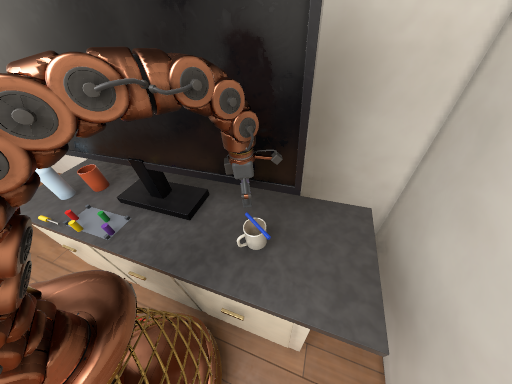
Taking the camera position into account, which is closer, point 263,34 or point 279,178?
point 263,34

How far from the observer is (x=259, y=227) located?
0.661 meters

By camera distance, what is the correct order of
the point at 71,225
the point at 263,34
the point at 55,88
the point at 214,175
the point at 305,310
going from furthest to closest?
the point at 71,225, the point at 214,175, the point at 305,310, the point at 263,34, the point at 55,88

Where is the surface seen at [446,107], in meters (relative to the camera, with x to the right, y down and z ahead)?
(0.778, -0.345, 0.762)

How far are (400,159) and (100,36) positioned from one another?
1256mm

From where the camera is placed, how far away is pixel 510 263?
0.446 meters

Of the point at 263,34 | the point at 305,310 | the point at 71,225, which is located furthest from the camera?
the point at 71,225

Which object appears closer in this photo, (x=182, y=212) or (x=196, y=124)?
(x=196, y=124)

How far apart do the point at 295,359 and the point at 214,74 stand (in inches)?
50.43

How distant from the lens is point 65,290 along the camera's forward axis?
1.757 feet

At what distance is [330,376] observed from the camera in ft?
2.995

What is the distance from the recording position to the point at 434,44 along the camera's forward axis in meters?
0.661

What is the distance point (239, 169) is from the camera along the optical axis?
1.535 ft

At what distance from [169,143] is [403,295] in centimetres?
120.2

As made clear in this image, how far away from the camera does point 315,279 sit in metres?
0.620

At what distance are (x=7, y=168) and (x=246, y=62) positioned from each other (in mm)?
415

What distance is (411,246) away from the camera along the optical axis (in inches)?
34.37

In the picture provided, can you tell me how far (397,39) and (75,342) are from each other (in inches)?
51.08

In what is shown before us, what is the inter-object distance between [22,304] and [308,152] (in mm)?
1140

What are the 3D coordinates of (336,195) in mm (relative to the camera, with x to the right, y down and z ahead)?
(534, 23, 1238)

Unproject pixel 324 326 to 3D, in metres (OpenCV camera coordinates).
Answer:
(0.193, 0.378, 0.525)

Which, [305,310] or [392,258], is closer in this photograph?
[305,310]

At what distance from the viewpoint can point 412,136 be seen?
870mm
